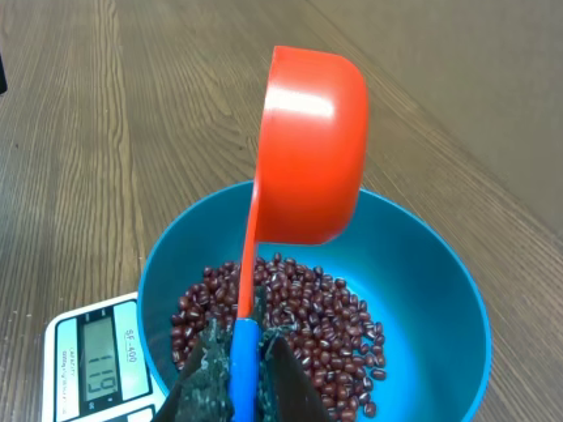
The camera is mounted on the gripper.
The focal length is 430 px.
### Would turning the camera to the left make the display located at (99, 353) drift toward the edge of the frame?
no

### To protect a centred gripper from the display, on which side should a bumper pad go, right or left?
left

